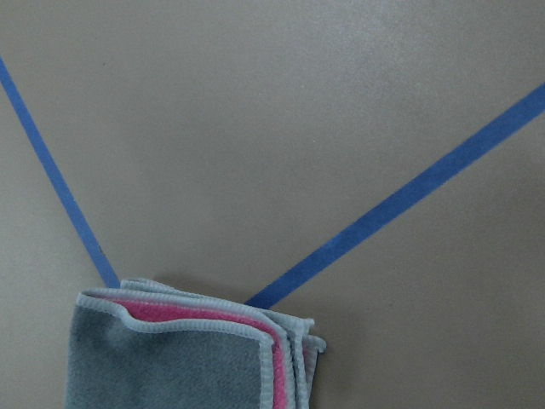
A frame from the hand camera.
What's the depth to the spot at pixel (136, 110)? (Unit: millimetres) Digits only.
247
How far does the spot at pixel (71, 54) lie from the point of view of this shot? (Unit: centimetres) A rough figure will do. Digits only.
27
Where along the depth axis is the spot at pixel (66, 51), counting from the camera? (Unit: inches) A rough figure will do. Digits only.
11
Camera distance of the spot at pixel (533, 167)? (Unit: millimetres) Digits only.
171
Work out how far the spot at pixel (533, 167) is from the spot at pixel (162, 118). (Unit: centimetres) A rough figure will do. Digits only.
20
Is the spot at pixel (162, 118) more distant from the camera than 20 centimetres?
yes
